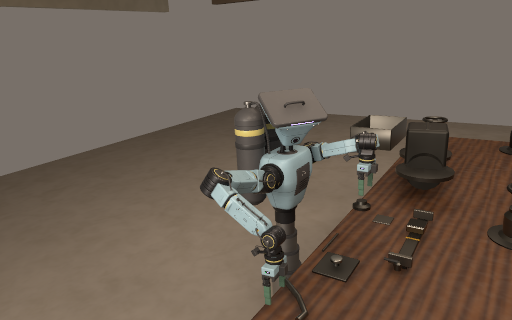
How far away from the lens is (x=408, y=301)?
4.661 ft

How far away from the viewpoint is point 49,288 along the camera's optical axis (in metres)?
3.045

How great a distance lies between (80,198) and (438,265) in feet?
14.210

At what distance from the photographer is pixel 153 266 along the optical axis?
3276 millimetres

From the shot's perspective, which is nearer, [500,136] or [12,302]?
[12,302]

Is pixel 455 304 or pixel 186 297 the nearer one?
pixel 455 304

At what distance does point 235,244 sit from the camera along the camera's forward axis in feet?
11.691

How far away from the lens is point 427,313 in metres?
1.356

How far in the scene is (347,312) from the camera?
1380 mm

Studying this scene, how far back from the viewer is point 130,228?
3.971m

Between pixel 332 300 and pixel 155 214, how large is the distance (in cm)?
314.3

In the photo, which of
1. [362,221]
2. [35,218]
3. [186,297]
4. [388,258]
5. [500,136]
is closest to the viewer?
[388,258]

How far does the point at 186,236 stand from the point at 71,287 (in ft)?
3.540

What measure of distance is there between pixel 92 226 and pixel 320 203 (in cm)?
244.4

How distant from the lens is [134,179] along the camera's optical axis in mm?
5399

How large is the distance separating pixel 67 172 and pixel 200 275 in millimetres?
3689

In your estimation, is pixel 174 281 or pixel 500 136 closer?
pixel 174 281

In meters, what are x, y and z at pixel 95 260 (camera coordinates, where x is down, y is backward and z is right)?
(0.879, -3.411, -1.404)

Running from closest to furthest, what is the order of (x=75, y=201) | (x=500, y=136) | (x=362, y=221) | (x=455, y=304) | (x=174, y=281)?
(x=455, y=304) → (x=362, y=221) → (x=174, y=281) → (x=75, y=201) → (x=500, y=136)

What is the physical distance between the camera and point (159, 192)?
4.887 meters

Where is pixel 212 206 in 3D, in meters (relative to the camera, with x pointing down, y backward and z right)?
(0.525, -4.401, -0.491)

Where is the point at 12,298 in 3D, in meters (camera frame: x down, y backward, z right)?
(1.046, -2.945, -1.839)

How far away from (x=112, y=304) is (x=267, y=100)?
2.018 metres
